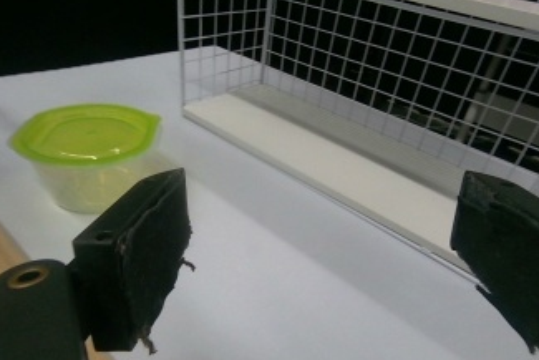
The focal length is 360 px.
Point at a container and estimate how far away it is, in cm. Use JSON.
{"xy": [87, 143], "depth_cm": 28.6}
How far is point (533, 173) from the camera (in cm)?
45.9
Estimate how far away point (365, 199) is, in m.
0.35
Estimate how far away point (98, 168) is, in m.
0.27
